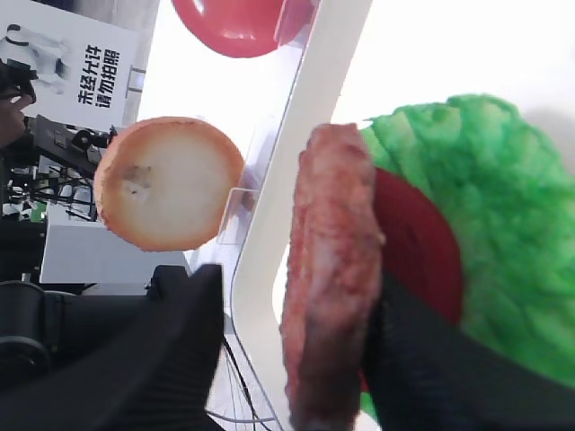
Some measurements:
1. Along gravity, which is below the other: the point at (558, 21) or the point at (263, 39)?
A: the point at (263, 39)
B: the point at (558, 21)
B
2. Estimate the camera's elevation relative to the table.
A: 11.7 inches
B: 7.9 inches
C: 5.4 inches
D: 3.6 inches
C
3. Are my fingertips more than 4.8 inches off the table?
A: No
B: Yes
A
